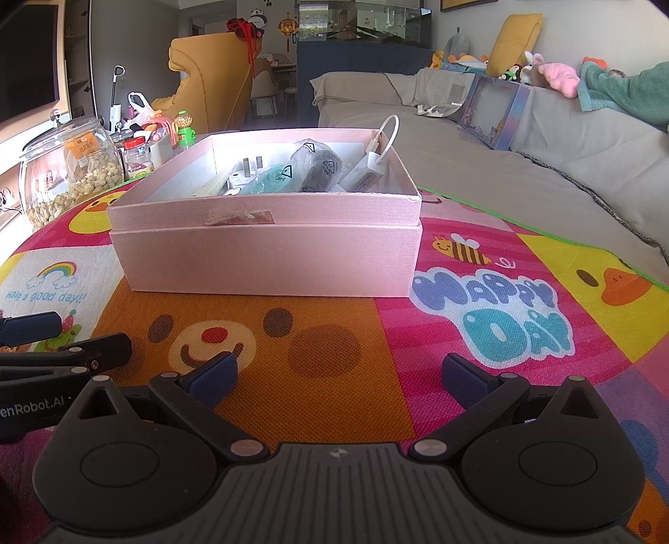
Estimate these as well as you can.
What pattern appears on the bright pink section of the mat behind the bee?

The bright pink section bears a pattern of stripes.

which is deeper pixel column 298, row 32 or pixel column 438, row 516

pixel column 298, row 32

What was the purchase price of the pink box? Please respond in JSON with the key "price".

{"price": "cannot be determined from the photo"}

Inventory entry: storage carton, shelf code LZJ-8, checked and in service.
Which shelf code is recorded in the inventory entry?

Shelf code LZJ-8.

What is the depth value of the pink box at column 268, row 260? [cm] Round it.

18 cm

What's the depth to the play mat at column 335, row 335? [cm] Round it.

17 cm

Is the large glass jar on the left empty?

No, the large glass jar holds a quantity of small pale pieces.

